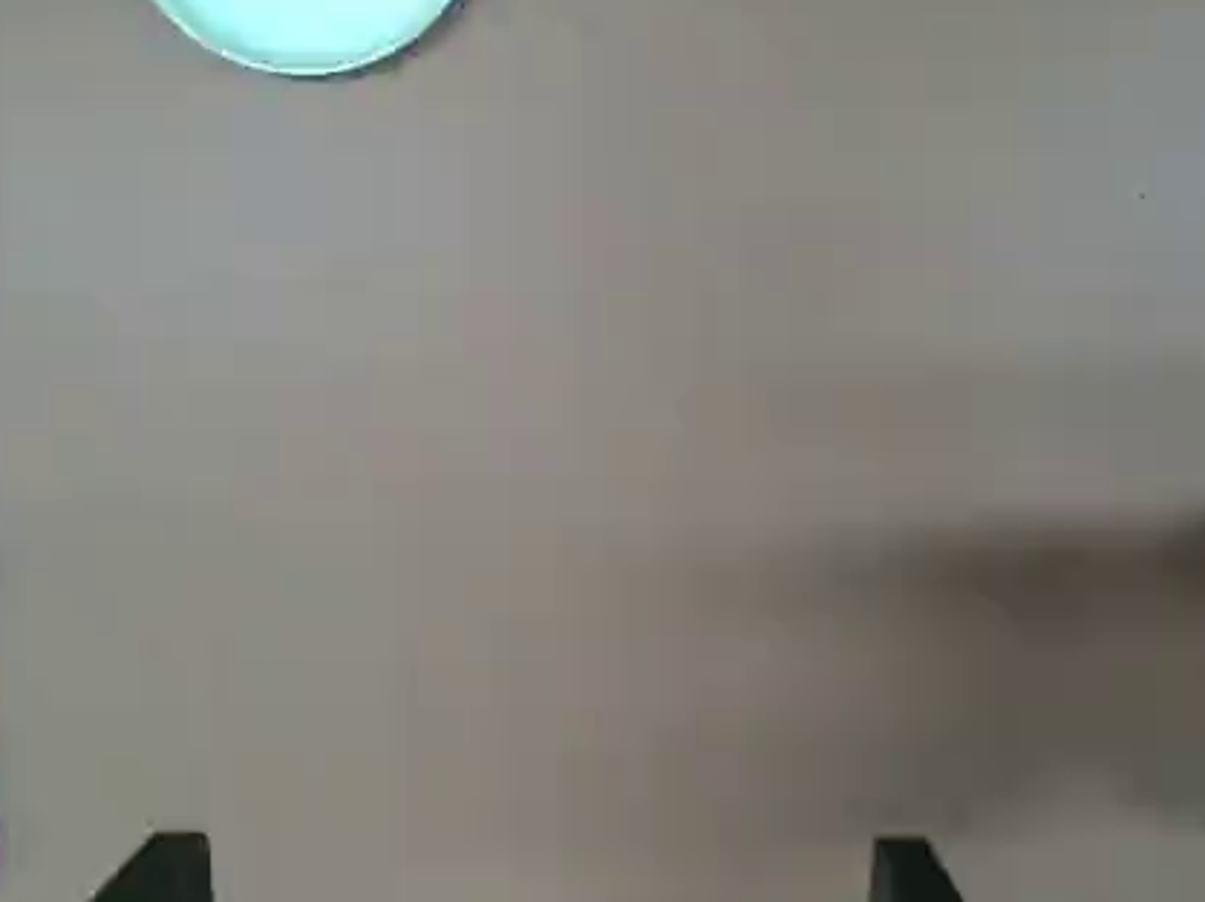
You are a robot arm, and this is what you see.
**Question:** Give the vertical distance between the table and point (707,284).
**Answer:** It's 0.0 cm up.

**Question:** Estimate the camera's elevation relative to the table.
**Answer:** The camera is at 56.8 cm.

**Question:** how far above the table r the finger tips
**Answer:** I'd estimate 42.3 cm.

